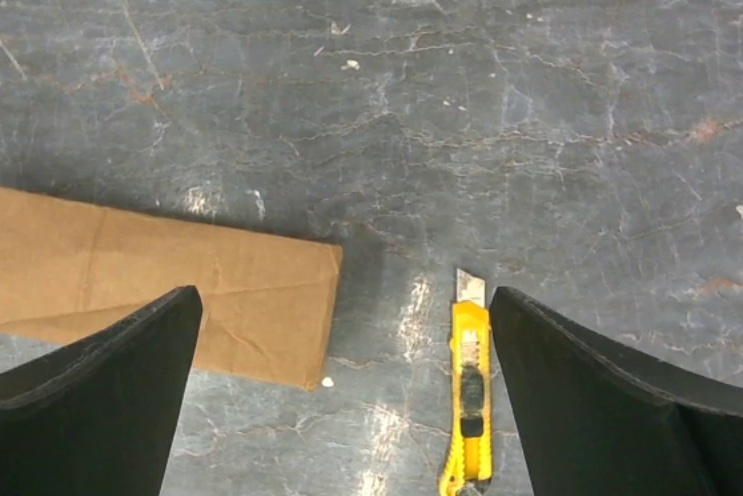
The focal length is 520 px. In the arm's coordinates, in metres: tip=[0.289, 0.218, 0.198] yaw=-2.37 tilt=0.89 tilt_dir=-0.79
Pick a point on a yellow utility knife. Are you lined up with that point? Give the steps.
Yellow utility knife: pixel (466, 476)
Spot straight below the gripper: (351, 266)
Offset right in the picture ≈ 0.071 m
Offset up in the picture ≈ -0.132 m
Picture right, in the arm's axes = (cos(yaw), sin(yaw)) = (cos(-2.37), sin(-2.37)) = (-0.717, -0.697)
Picture up, in the arm's axes = (-sin(yaw), cos(yaw)) = (0.697, -0.717)
Move = offset right × picture right + offset up × picture up = 0.071 × (-0.717, -0.697) + (-0.132) × (0.697, -0.717) = (-0.143, 0.045) m
Target = tip + move = (0.289, 0.218) + (-0.143, 0.045) = (0.146, 0.263) m
Length of the move = √((-0.143)² + 0.045²) = 0.150 m
Lined up (within 0.02 m)? 0.150 ≥ 0.02, so no
